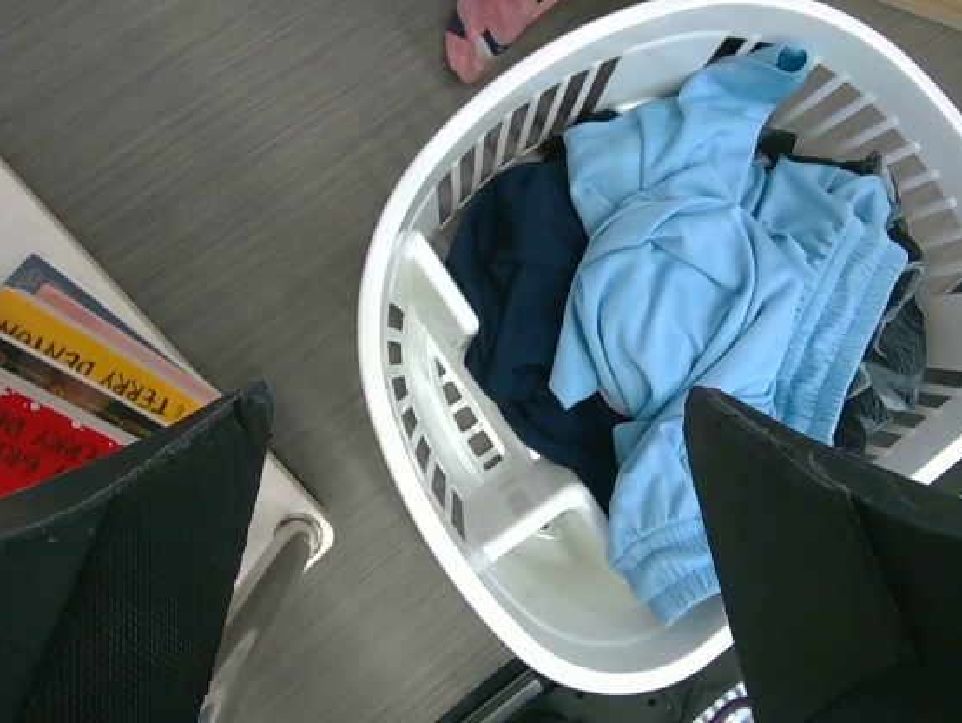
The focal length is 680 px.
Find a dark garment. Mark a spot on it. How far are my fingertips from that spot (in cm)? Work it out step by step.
Where the fingertips would meet: pixel (484, 393), depth ~ 14.9 cm
Dark garment: pixel (520, 244), depth ~ 45.5 cm
Ahead = object depth - fingertip depth = 45.5 - 14.9 = 30.6 cm
Right of the fingertips ~ 1.7 cm
Down from the fingertips ~ -6.2 cm
Total distance = sqrt(ahead**2 + right**2 + down**2) = sqrt(30.6**2 + 1.7**2 + (-6.2)**2) = 31.3 cm
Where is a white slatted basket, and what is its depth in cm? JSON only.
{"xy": [507, 522], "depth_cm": 41.8}
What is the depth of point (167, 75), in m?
0.508
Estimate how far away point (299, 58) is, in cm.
52.3
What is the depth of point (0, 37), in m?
0.493
